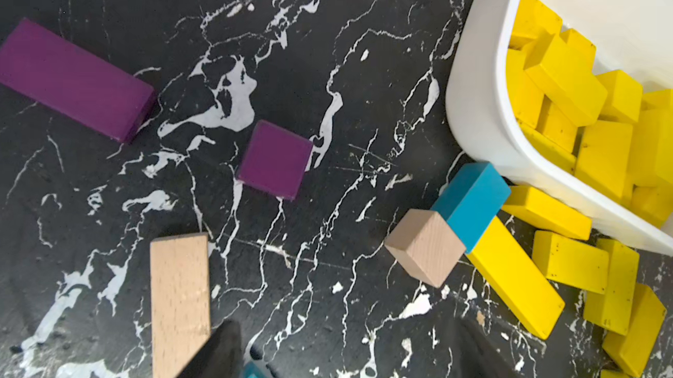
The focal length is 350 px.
Query: Suppose the blue block near (474, 196) gets bumped rightward in the photo. Does that move it toward the centre?
Result: no
Query: If the gripper was sweeping leftward in the camera view to line up with the blue block near (474, 196) and stopped now, which describes its error, stopped short or overshot?
Result: overshot
